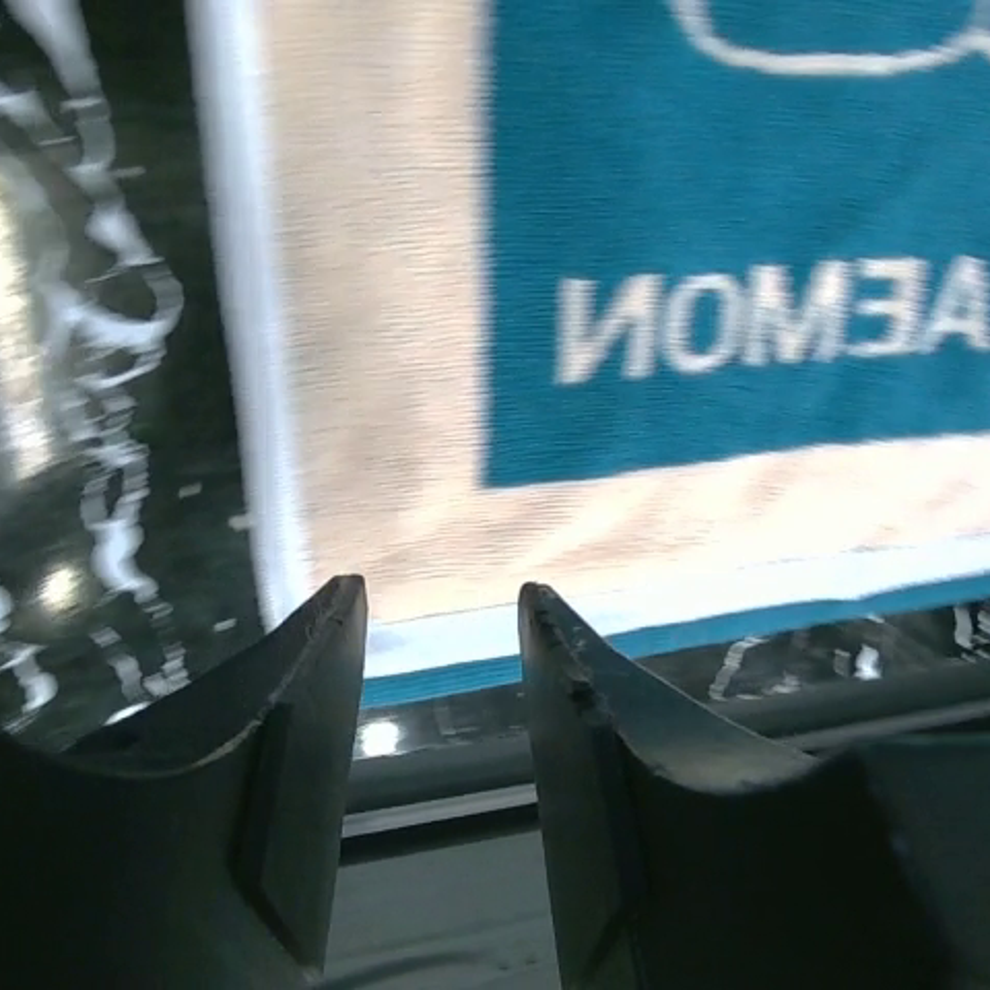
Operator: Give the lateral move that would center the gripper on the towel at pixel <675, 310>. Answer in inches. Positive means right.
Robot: 2.3
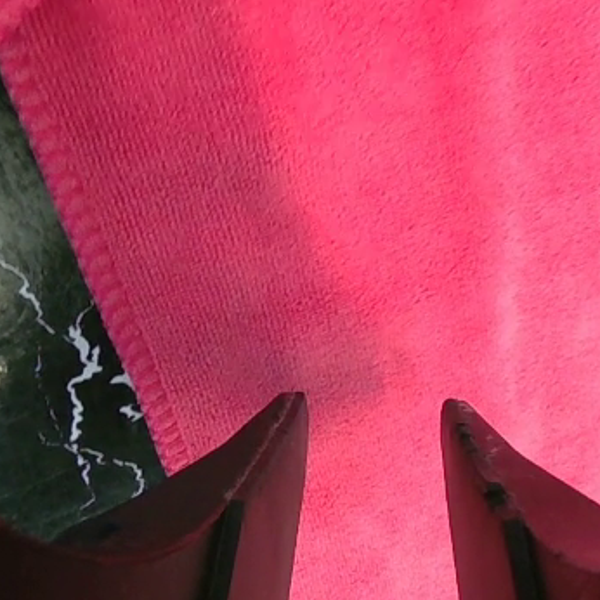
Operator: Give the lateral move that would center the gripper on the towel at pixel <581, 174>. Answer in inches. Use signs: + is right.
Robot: 1.9
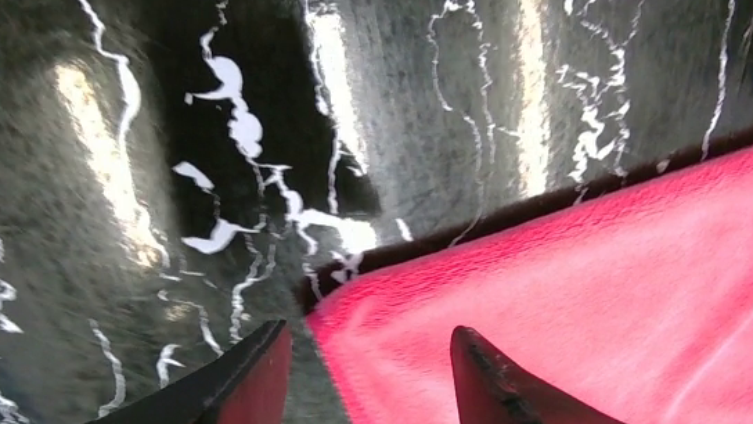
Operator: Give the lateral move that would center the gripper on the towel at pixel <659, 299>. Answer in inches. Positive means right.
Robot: 4.8
